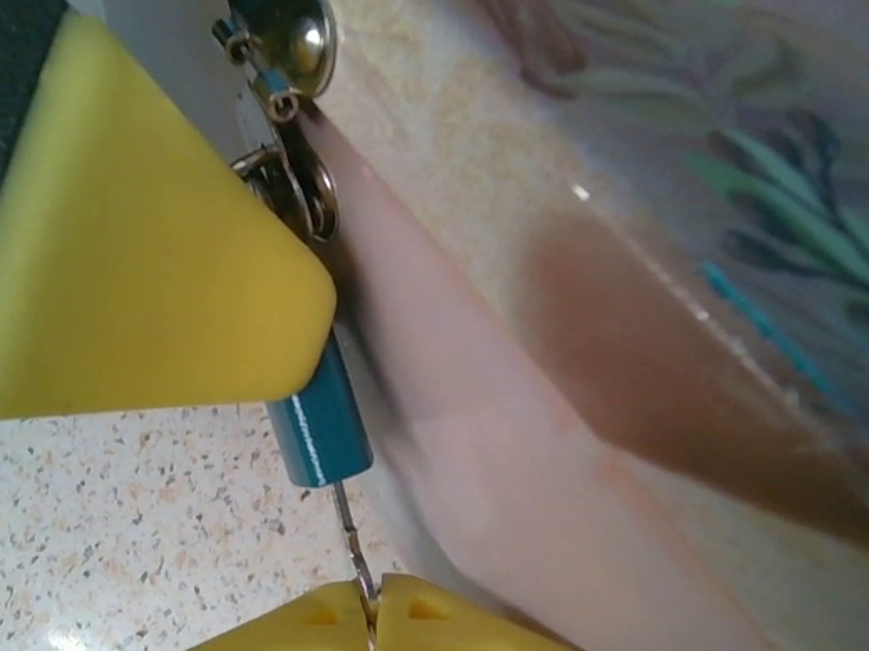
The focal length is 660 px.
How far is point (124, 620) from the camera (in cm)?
18.6
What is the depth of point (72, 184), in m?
0.049
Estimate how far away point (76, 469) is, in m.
0.208
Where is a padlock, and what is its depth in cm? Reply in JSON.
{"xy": [323, 435], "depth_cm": 8.4}
